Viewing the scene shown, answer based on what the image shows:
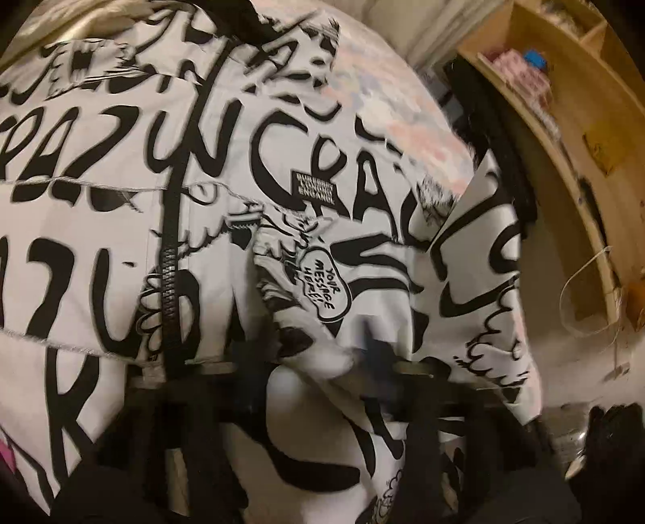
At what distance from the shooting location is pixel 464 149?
53.7 cm

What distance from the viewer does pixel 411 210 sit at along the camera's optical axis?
27.1 centimetres

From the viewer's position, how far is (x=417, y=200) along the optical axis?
0.286 m

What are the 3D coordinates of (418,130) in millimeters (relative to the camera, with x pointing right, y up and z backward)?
(188, 244, -404)

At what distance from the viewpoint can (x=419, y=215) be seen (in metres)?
0.275

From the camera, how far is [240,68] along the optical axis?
0.219 m

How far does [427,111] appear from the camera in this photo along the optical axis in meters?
0.502

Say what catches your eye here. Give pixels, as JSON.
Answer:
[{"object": "white jacket", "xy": [282, 169]}]

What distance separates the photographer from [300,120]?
0.232 meters

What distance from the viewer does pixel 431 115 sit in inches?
19.83

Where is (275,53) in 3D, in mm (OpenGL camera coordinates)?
(-59, 274, -246)
